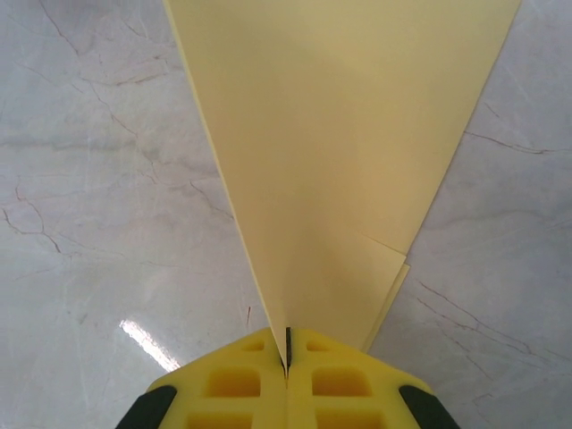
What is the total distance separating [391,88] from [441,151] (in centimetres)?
2.7

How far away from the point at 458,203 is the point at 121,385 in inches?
4.64

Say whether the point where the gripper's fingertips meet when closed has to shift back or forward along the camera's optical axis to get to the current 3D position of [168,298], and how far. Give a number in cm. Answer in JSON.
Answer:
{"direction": "forward", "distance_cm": 2.1}

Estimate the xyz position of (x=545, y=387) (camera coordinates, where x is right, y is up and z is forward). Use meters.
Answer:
(0.066, -0.043, 0.087)

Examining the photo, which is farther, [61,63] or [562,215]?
[61,63]

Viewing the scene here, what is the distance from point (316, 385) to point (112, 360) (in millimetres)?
77

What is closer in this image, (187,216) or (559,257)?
(559,257)

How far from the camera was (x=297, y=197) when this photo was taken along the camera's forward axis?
11.3 cm

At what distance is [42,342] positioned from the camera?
4.71 inches

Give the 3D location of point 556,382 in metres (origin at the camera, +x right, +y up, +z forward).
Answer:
(0.069, -0.042, 0.087)

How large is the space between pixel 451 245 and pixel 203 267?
0.076 m

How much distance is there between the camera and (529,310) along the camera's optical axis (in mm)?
92

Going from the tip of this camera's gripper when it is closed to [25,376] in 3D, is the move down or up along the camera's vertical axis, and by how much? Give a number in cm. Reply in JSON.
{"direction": "down", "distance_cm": 1.9}

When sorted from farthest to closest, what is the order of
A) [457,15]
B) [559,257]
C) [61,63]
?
1. [61,63]
2. [457,15]
3. [559,257]

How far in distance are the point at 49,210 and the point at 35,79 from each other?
2.43 inches

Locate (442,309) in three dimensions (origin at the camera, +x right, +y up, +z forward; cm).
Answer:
(4.4, -2.6, 9.6)

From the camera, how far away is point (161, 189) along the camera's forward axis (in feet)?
0.405

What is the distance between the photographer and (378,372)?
0.067m

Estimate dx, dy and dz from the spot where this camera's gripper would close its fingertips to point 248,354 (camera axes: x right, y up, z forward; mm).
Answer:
(-9, 5, -18)

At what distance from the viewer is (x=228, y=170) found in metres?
0.120

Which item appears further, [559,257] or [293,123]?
[293,123]

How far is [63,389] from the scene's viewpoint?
11.4cm

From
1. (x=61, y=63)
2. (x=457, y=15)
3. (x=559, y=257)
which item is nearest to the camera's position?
(x=559, y=257)

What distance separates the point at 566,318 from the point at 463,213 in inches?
1.42

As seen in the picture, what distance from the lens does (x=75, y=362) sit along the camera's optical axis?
4.54 inches

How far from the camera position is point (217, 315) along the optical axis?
109 mm

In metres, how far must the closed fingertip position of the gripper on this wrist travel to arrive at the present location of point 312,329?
0.012
